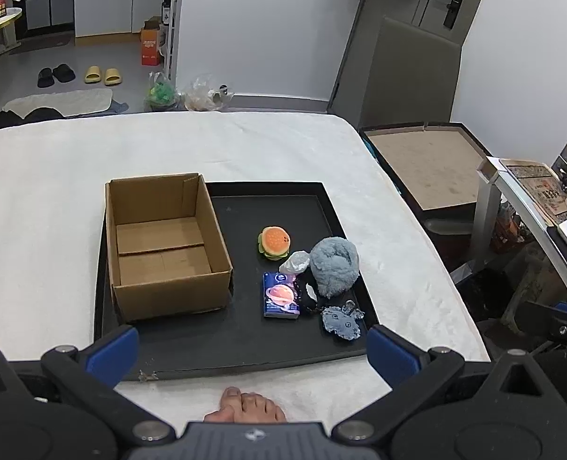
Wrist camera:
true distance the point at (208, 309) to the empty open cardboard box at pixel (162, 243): 13.7 cm
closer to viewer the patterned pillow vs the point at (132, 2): Patterned pillow not found
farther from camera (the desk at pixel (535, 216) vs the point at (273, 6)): The point at (273, 6)
